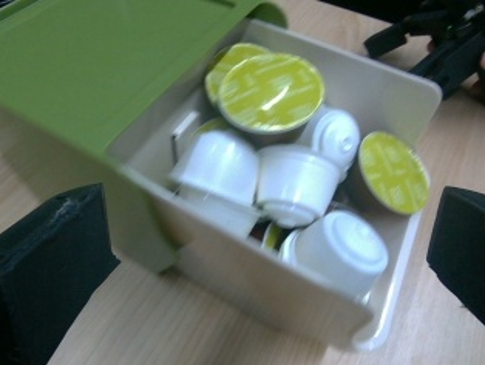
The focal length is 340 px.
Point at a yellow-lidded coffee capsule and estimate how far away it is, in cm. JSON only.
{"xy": [393, 172], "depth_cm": 19.7}
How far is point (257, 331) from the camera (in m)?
0.215
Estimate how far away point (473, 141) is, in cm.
31.3
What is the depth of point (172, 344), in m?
0.210
